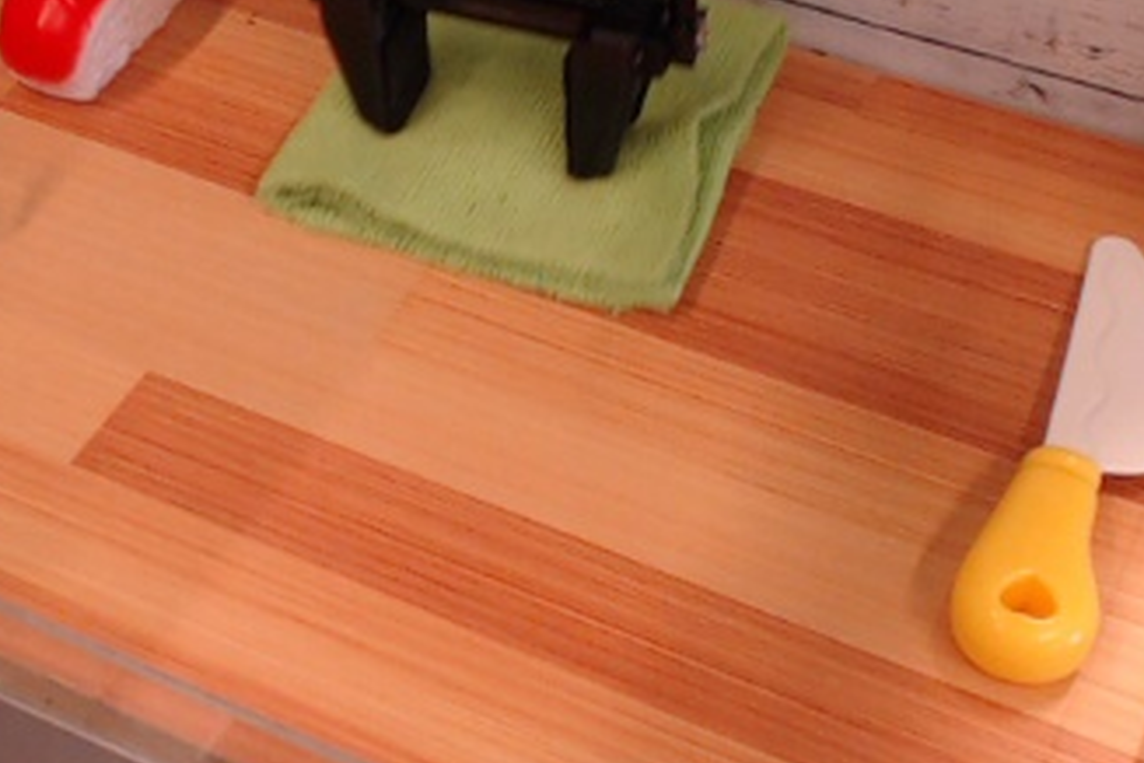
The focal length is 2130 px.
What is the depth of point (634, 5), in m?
0.47
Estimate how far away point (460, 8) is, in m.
0.49
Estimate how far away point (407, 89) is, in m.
0.53
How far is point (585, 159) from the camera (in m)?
0.49
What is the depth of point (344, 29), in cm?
49.5
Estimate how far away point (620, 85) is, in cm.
47.4
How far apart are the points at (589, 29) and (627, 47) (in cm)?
1.4
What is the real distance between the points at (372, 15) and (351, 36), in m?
0.009
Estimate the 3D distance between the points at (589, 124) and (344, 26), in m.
0.06
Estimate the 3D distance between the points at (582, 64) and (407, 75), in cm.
6.2
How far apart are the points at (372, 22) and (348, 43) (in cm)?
1.0
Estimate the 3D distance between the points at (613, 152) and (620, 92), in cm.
1.9
